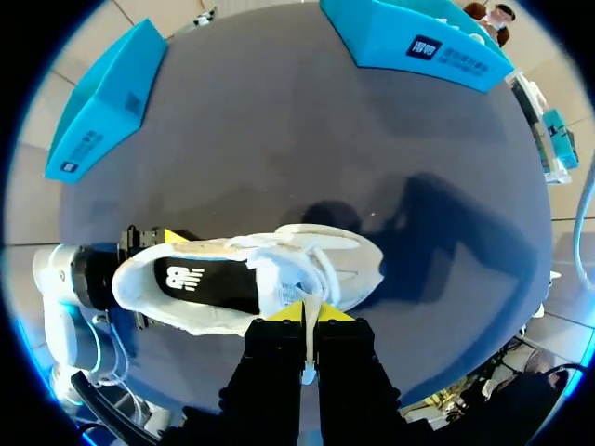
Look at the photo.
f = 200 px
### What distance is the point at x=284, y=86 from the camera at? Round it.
Roughly 0.23 metres.

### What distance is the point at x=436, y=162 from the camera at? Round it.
Roughly 0.24 metres.

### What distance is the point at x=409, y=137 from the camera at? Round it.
Roughly 0.24 metres.

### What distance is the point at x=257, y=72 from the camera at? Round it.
Roughly 0.23 metres.

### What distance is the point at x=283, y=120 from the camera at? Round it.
Roughly 0.23 metres.

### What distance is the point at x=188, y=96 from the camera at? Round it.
Roughly 0.23 metres.

